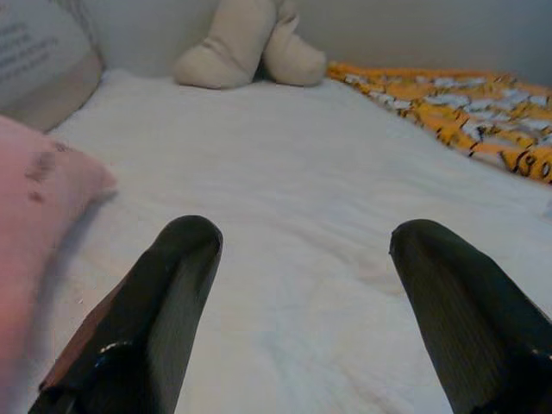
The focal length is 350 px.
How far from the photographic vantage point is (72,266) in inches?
14.13

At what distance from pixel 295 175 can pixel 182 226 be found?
495 mm

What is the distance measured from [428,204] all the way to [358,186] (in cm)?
10.8

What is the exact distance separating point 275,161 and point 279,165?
1.6 centimetres

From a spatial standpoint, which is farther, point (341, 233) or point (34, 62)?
point (34, 62)

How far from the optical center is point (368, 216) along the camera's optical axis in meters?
0.49

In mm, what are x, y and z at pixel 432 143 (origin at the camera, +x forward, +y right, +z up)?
(757, 328, 137)

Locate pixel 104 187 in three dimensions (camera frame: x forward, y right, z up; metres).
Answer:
(0.443, -0.221, 0.025)

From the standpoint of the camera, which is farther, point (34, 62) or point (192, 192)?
point (34, 62)

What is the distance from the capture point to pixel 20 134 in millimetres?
347

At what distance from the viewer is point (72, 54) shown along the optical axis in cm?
83.8

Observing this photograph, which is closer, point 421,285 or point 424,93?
point 421,285

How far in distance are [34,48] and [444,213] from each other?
812 mm

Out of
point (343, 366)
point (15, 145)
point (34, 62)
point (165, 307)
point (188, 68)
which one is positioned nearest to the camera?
point (165, 307)

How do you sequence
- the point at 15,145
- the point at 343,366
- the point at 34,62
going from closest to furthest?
1. the point at 343,366
2. the point at 15,145
3. the point at 34,62

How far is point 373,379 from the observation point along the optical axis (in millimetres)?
277

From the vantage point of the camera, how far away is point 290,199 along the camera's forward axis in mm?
515

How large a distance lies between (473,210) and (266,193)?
310 millimetres

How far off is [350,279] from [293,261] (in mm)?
64

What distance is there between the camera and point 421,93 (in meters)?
1.09

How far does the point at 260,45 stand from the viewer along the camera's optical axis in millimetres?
1052

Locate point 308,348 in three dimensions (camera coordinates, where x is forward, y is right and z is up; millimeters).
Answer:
(295, 24, -118)

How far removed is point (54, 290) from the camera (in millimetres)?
327
